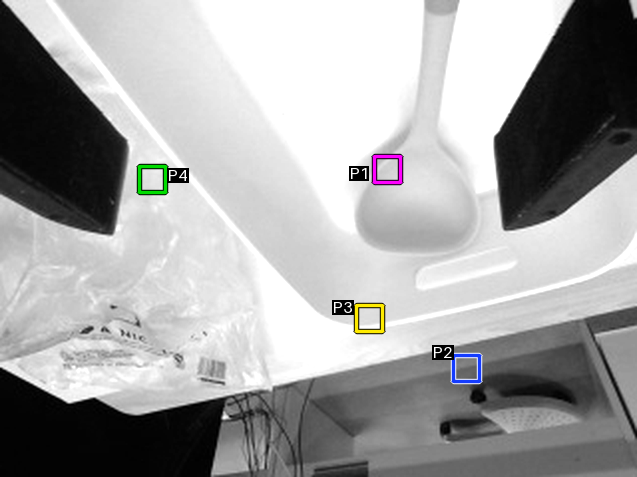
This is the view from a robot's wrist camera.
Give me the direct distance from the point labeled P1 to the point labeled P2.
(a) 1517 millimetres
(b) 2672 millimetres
a
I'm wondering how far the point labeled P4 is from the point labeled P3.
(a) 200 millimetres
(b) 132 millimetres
a
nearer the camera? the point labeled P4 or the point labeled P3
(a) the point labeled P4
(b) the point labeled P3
b
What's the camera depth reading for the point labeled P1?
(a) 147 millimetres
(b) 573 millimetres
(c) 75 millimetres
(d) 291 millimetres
d
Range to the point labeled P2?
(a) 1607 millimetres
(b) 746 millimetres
a
